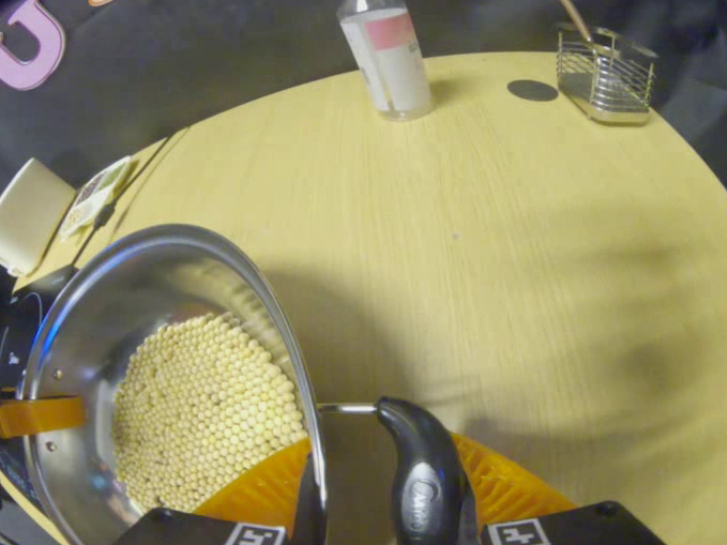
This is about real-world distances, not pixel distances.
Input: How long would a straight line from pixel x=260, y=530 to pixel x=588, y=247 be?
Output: 24.2 cm
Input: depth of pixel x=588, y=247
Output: 19.4 cm
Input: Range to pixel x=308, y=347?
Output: 21.2 cm
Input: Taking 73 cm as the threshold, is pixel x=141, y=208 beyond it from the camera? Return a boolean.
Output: False
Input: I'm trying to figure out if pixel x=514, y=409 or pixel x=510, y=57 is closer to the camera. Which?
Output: Pixel x=514, y=409
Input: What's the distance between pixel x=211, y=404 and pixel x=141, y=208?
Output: 32.6 cm
